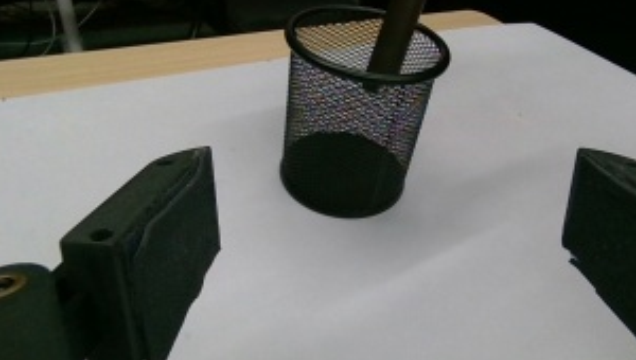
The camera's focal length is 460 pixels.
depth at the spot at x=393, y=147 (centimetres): 25.3
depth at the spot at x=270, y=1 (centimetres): 110.4
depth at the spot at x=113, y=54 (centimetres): 43.7
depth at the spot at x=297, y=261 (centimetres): 25.2
